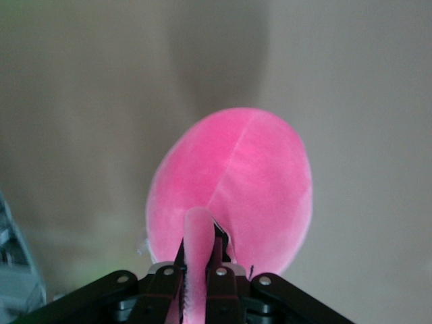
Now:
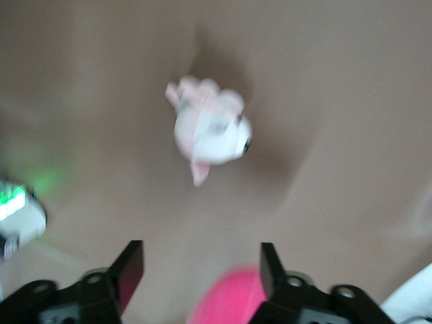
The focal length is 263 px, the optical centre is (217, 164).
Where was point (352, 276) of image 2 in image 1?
[411, 314]
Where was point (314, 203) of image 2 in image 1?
[345, 252]
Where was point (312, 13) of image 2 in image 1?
[288, 109]
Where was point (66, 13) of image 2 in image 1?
[100, 154]
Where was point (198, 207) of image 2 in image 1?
hidden
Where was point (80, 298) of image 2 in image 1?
on the gripper
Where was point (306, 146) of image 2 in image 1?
[320, 206]
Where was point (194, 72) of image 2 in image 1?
hidden
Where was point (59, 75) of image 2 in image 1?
[103, 197]
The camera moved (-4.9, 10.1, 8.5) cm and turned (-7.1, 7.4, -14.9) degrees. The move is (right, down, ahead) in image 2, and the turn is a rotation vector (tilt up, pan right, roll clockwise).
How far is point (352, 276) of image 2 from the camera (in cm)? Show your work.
Same point in image 1: (411, 314)
Lens distortion: small
With the camera's turn undone = (411, 314) rotated by (7.1, -7.4, 14.9) degrees = (319, 299)
Parallax in x = 319 - 352 = -33 px
Pixels from centre = 319 - 217 = 102 px
Depth = (focal length * move right - pixels from centre * move ahead) / parallax = (263 * (-4.9) - 102 * 8.5) / (-33) = (-1288.7 - 867) / (-33) = -2155.7 / (-33) = 65.3 cm
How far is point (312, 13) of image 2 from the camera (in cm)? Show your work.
Same point in image 1: (288, 109)
Lens distortion: small
With the camera's turn undone = (288, 109) rotated by (7.1, -7.4, 14.9) degrees = (270, 92)
Parallax in y = 92 - 13 = 79 px
Pixels from centre = 92 - 164 = -72 px
Depth = (focal length * move down - pixels from centre * move ahead) / parallax = (263 * 10.1 - (-72) * 8.5) / 79 = (2656.3 - (-612)) / 79 = 3268.3 / 79 = 41.4 cm
